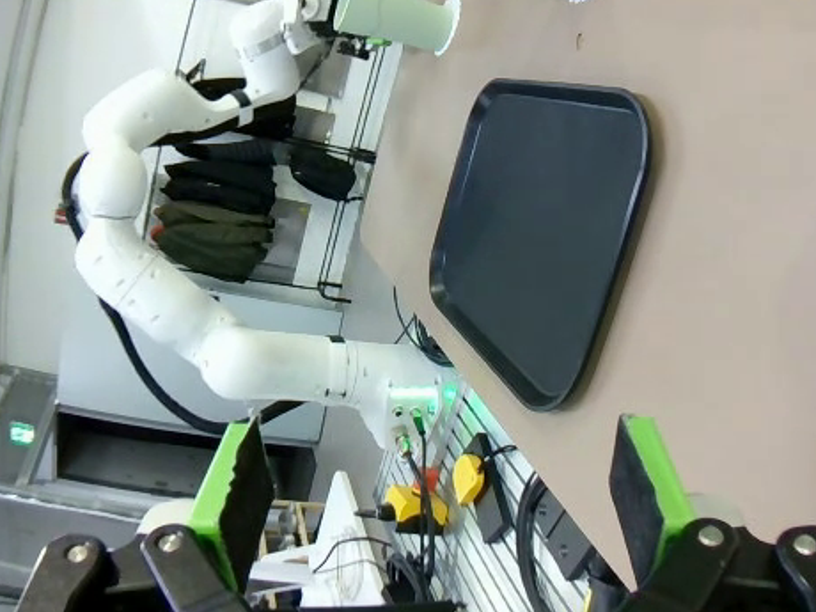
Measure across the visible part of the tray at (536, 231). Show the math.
Actual span: about 26.6 cm
Opposite edges: (498, 375), (576, 86)
Apparent span = sqrt((576 - 498)^2 + (375 - 86)^2) = 299 px
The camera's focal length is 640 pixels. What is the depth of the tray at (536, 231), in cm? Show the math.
Distance from the camera = focal length * actual span / apparent span = 640 * 26.6 / 299 = 56.9 cm
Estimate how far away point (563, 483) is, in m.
0.468
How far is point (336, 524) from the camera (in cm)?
125.8
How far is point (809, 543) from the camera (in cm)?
9.0
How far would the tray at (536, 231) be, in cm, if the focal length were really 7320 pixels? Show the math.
Distance from the camera = focal length * actual span / apparent span = 7320 * 26.6 / 299 = 651.2 cm
